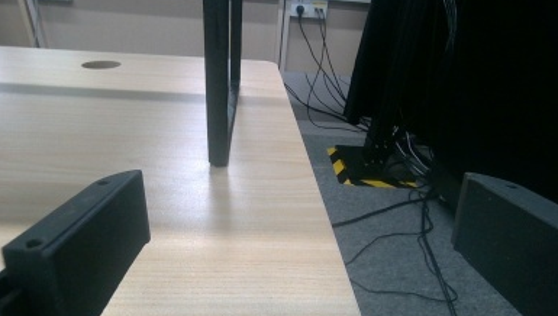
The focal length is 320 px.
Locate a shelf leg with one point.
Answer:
(221, 74)

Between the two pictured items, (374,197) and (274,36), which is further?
(274,36)

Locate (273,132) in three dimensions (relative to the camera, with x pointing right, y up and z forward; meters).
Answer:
(-0.005, 0.022, 0.278)

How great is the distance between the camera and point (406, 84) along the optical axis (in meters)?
1.36

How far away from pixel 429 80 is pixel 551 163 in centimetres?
53.0

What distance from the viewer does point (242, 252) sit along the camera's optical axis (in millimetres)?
151

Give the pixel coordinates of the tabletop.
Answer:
(148, 173)

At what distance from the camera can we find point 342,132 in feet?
5.77

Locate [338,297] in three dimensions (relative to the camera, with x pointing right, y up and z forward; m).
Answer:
(0.024, -0.058, 0.131)

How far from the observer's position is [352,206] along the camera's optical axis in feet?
3.86

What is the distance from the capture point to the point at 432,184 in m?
1.26

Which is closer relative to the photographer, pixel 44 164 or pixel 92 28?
pixel 44 164

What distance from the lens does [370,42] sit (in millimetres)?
1239

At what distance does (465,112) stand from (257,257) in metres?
1.15

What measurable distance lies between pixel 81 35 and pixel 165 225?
1725 mm

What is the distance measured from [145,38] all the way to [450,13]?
4.295 ft

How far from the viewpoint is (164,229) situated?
162 mm

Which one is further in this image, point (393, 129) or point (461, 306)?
point (393, 129)

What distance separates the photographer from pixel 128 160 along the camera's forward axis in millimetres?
223
